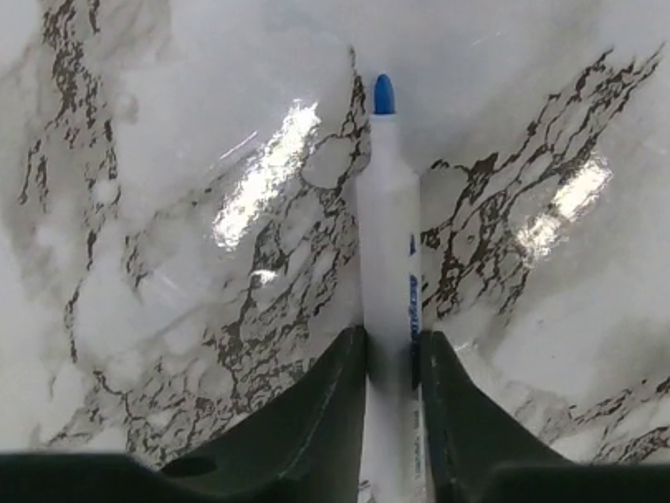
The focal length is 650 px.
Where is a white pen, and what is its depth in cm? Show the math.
Pixel: (389, 187)
Endpoints: (362, 304), (418, 302)
Apparent span = sqrt((418 - 362)**2 + (304 - 302)**2) = 56 px
Actual span ~ 1.2 cm
Distance from the camera = focal length * actual span / apparent span = 650 * 1.2 / 56 = 13.9 cm
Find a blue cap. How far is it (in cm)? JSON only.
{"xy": [381, 90], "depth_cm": 12.5}
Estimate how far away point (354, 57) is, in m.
0.124
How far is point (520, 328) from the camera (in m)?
0.150
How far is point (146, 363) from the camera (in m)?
0.156
